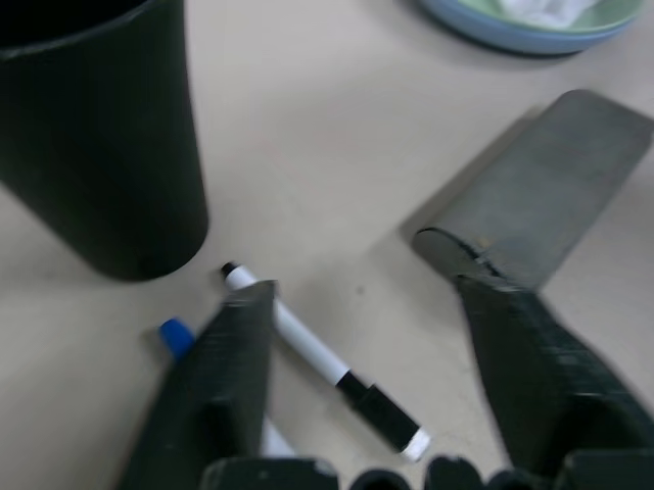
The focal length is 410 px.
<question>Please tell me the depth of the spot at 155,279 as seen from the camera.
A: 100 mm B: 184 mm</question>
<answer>B</answer>
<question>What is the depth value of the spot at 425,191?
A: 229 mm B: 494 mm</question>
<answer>A</answer>
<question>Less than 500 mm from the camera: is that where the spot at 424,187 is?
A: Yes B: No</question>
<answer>A</answer>
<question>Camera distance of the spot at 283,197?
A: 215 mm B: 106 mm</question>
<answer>A</answer>
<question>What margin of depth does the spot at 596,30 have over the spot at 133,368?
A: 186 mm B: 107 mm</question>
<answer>B</answer>
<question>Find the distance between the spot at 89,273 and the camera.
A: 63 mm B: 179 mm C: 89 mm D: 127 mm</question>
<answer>B</answer>
